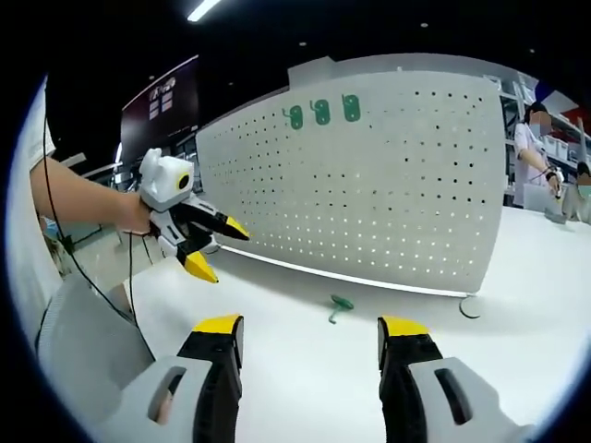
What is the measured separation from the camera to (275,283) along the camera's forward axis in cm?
39.4

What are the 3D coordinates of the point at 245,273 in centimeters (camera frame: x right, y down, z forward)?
(-14.5, 11.0, 43.8)

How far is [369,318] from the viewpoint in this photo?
273 mm

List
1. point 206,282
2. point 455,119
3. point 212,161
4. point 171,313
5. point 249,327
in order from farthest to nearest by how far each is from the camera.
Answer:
point 212,161 → point 206,282 → point 171,313 → point 249,327 → point 455,119

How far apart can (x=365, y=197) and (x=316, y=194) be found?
0.090 metres

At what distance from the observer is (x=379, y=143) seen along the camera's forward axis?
10.15 inches

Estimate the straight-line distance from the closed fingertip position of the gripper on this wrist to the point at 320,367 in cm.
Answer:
14.6

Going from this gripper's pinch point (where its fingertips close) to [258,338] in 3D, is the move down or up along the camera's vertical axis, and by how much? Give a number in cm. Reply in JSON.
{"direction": "down", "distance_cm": 11.4}

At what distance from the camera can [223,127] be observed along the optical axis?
0.409 m

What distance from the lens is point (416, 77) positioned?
186 millimetres

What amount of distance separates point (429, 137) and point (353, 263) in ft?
0.844

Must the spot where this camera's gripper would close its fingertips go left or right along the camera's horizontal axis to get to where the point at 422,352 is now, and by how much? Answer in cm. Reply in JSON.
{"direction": "right", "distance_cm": 3.8}

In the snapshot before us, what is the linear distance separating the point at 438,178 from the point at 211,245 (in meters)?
0.649

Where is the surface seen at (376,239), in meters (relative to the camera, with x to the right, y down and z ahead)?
(0.119, 0.021, 0.317)

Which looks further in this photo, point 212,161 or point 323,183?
point 212,161

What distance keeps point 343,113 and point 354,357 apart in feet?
1.167

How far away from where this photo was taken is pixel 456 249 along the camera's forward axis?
24.6cm

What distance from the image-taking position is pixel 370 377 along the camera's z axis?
175 mm

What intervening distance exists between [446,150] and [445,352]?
281 millimetres

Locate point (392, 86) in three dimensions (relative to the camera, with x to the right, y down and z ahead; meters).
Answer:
(0.126, -0.206, 0.210)

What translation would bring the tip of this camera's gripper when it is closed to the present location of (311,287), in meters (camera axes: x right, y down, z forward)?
(-0.001, 0.063, 0.242)

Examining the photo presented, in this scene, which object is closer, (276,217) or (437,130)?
(437,130)

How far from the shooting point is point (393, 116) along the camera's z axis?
0.756ft

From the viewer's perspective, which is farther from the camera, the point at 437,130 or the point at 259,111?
the point at 259,111

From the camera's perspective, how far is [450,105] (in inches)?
7.01

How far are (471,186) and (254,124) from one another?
0.412 meters

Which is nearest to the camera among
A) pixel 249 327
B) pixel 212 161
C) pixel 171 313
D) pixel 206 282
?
pixel 249 327
